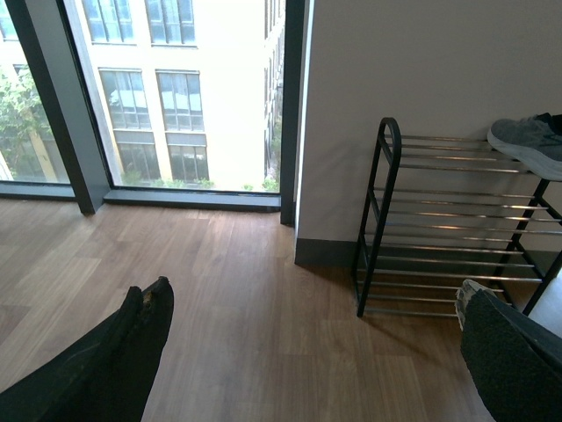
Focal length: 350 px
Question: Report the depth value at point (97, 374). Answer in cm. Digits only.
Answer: 6.5

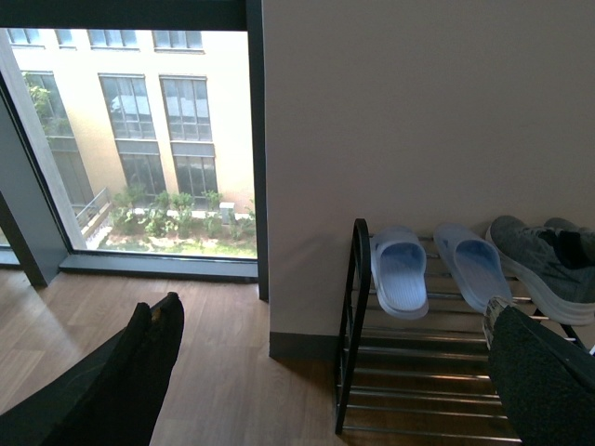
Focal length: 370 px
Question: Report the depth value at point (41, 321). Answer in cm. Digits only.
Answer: 108.3

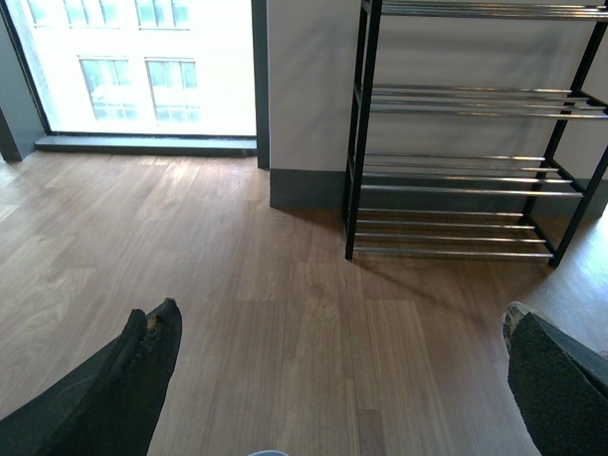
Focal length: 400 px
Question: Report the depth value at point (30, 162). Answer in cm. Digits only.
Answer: 140.0

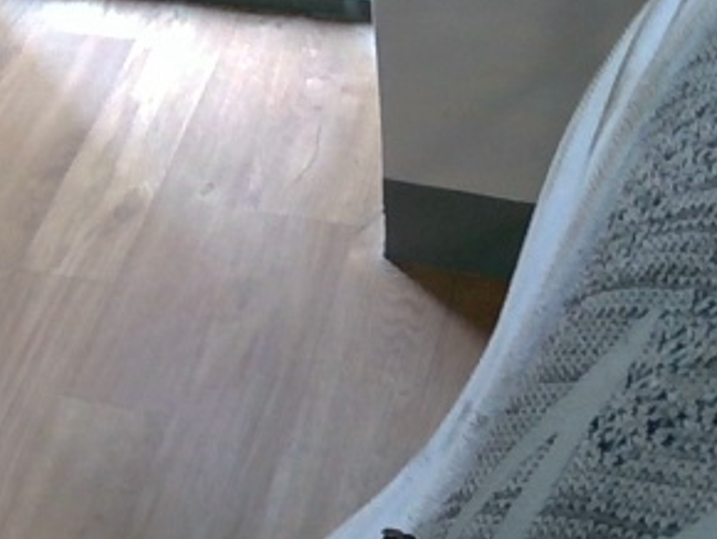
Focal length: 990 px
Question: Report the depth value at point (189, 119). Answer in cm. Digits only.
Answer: 109.6

